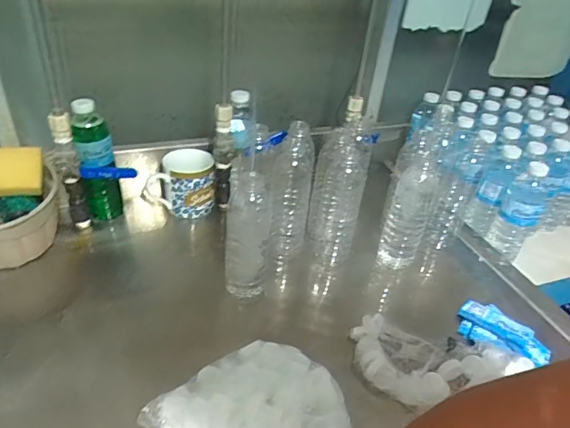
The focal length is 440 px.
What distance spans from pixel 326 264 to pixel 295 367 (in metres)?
0.26

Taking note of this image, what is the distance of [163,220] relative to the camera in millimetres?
876

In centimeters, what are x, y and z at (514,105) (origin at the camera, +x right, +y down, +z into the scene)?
(50.9, -24.1, 98.2)

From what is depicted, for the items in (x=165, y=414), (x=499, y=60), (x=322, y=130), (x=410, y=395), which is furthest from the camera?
(x=499, y=60)

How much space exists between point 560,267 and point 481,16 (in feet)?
1.77

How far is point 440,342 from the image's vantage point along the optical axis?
639mm

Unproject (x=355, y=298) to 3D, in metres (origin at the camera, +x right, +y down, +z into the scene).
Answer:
(0.114, 0.137, 0.721)

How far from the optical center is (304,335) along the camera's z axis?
0.61 m

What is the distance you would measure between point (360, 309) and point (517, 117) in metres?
0.56

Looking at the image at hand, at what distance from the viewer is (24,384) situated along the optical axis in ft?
1.71

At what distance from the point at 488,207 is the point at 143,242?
0.65 metres

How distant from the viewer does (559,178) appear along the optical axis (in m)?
0.84

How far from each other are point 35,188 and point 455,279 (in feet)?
2.27

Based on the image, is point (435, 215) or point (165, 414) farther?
point (435, 215)

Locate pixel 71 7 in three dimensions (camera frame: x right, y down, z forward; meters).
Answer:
(-0.503, -0.486, 1.044)

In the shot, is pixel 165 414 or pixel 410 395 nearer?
pixel 165 414

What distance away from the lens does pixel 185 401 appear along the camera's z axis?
469mm

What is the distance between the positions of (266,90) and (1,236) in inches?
20.62

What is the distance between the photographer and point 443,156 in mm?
832

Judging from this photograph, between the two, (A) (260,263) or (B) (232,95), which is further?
(B) (232,95)

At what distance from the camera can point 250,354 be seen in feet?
1.77

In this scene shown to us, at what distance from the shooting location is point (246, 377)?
0.51 meters

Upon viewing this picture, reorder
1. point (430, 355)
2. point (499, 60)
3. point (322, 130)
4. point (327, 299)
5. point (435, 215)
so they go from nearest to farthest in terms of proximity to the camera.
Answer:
point (430, 355), point (327, 299), point (435, 215), point (322, 130), point (499, 60)
